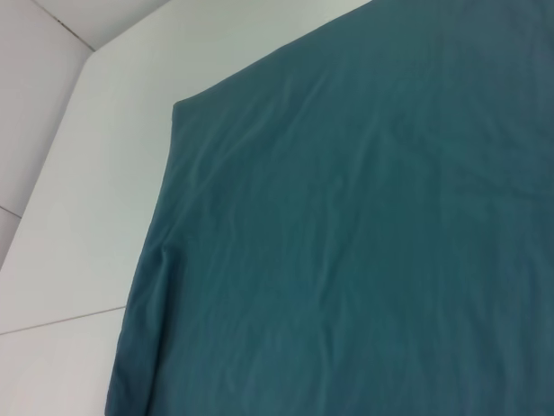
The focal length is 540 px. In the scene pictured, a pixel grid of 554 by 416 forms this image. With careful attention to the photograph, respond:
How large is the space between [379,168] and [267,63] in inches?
10.93

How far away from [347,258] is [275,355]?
9.6cm

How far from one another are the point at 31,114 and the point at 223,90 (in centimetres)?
49.9

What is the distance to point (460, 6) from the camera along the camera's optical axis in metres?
0.508

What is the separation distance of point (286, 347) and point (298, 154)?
20.1cm

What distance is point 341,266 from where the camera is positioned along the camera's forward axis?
43.9cm

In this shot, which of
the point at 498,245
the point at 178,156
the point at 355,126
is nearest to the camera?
the point at 498,245

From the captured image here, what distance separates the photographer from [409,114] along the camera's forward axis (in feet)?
1.567

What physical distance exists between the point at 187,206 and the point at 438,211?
310 millimetres

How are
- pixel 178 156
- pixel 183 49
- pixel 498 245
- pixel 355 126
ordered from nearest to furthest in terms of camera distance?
pixel 498 245, pixel 355 126, pixel 178 156, pixel 183 49

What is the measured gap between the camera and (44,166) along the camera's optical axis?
1.002 m

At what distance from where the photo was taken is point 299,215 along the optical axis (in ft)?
1.648

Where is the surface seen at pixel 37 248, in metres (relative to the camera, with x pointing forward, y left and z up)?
(0.836, 0.364, -0.062)

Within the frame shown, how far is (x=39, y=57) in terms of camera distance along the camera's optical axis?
106.1 cm

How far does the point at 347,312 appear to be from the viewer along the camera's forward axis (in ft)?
1.357

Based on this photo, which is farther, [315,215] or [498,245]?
[315,215]

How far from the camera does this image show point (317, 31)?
645mm

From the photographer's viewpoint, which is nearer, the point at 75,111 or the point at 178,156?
the point at 178,156

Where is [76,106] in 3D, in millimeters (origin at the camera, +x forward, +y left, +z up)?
(1054, 383, 194)

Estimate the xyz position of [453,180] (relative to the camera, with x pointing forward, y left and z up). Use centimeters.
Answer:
(41.3, -13.4, 2.1)

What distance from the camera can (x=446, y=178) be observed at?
0.419 meters

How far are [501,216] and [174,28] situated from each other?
0.719m

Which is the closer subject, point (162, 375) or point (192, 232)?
point (162, 375)
